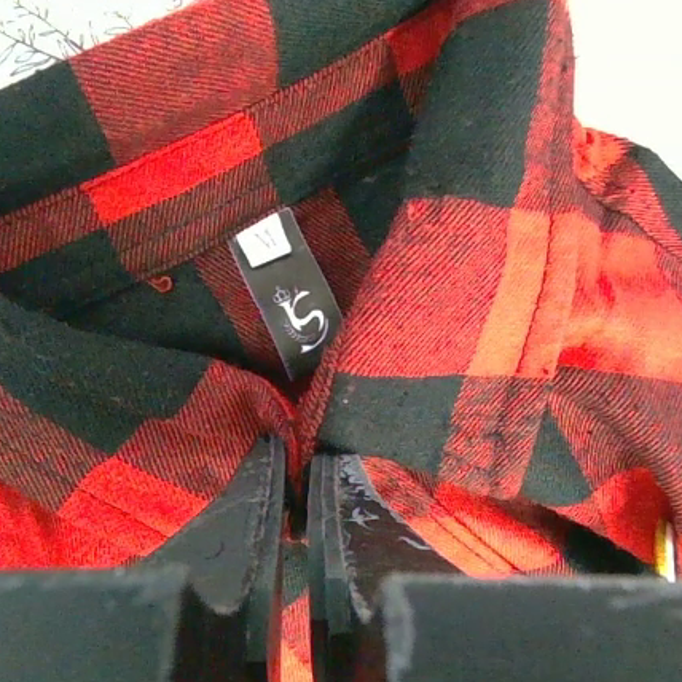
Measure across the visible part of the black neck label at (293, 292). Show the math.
Actual span ≈ 1.6 cm
Opposite edges: (259, 308), (324, 278)
Span in the image = √((324 - 259)² + (308 - 278)²) = 72 px
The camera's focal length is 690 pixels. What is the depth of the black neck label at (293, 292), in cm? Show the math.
Distance from the camera = focal length × actual span / span in the image = 690 × 1.6 / 72 = 15.3 cm
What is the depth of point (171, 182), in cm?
13.9
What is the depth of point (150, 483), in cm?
12.5
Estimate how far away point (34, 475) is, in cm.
12.5
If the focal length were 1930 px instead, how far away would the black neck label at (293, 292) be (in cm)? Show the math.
Distance from the camera = focal length × actual span / span in the image = 1930 × 1.6 / 72 = 42.9 cm
